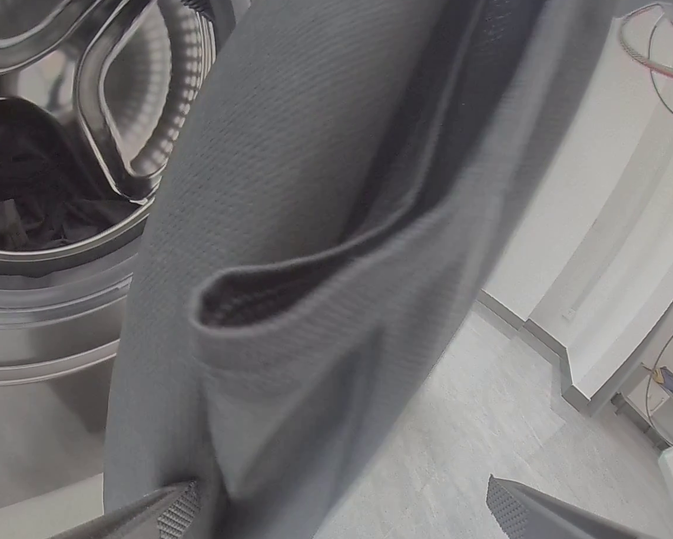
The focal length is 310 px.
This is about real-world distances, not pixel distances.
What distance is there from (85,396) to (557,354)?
2784mm

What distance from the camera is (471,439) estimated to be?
74.4 cm

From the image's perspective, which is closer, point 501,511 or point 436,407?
point 501,511

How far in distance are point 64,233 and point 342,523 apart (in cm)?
60.1

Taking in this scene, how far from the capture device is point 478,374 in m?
1.14

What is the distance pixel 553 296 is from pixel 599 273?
0.40m

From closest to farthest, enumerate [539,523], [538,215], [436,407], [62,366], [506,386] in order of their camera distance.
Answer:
[539,523], [62,366], [436,407], [506,386], [538,215]

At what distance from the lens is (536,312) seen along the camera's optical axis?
216.3 centimetres

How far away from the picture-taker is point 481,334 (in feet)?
5.22

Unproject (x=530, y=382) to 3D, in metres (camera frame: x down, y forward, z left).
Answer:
(0.538, 1.322, -0.999)

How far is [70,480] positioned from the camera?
0.26 meters

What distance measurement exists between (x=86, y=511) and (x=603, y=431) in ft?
7.12

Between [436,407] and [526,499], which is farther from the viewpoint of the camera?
[436,407]

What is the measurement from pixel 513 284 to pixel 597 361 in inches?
34.49

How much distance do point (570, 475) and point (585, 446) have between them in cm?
37.2

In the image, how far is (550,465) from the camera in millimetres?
770

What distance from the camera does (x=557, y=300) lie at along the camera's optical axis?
6.761ft

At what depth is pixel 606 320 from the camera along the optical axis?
152.9cm

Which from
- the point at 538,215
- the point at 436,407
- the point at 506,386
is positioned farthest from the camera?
the point at 538,215

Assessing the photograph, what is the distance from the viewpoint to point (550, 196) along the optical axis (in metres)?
1.86

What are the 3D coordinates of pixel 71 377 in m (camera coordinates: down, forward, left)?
(0.093, 0.228, 0.261)

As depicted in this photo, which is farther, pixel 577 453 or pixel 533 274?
pixel 533 274

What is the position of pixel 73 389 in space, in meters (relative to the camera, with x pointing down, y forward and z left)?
(0.109, 0.233, 0.268)
